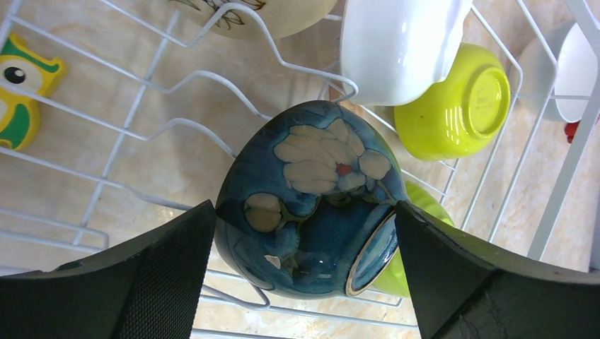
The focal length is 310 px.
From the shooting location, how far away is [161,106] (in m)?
0.202

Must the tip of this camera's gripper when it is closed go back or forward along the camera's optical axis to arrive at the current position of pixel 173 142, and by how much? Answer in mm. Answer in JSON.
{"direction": "forward", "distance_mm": 61}

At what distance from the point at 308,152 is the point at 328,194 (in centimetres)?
2.1

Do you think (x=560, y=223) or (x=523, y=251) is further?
(x=560, y=223)

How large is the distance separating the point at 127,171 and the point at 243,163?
0.102m

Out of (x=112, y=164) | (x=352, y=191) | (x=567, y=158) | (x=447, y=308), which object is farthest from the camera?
(x=567, y=158)

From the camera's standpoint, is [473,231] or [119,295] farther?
[473,231]

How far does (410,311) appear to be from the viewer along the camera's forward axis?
1.240ft

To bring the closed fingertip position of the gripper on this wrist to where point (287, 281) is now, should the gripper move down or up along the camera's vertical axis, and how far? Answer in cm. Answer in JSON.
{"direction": "down", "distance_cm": 3.4}

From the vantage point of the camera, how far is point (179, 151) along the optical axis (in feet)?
0.698

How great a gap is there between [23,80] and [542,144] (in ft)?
1.968

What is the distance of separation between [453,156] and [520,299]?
0.747ft

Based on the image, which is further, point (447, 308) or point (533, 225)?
point (533, 225)

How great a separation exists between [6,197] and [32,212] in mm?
15

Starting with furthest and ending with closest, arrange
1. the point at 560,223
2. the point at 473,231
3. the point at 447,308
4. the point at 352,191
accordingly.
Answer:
the point at 560,223 → the point at 473,231 → the point at 352,191 → the point at 447,308

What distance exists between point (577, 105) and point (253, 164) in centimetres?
44.0

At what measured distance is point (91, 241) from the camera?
0.642ft

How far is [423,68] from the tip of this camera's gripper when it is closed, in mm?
105

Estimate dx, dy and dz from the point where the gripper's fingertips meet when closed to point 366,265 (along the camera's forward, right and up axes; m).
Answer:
(0.001, 0.030, -0.028)

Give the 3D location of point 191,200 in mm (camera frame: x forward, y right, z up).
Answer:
(223, -83, -22)

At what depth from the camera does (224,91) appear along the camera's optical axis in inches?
8.69

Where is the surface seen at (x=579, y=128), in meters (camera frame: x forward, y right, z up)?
(0.270, 0.245, 0.036)

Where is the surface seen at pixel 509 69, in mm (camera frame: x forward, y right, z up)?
(390, 263, 129)

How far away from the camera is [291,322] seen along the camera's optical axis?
0.946ft

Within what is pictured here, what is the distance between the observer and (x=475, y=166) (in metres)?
0.390

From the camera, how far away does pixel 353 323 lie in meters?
0.331

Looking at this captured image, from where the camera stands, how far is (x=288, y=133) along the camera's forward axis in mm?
147
